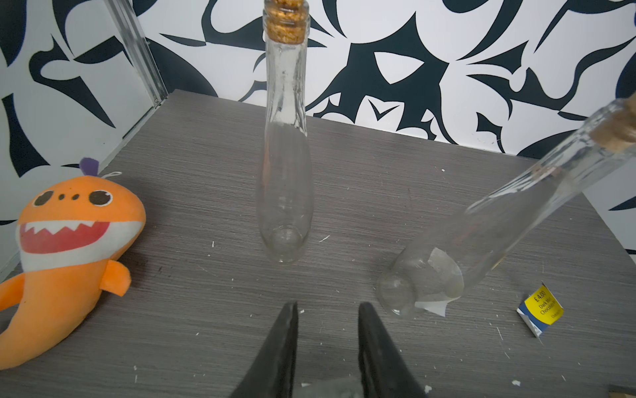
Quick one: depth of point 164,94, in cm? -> 59.7 centimetres
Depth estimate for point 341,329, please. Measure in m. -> 0.323 metres
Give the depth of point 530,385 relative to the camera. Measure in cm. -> 31.9 centimetres
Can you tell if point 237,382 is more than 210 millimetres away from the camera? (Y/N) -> Y
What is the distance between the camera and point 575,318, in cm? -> 38.6 centimetres
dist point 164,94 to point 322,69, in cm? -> 43.1 centimetres
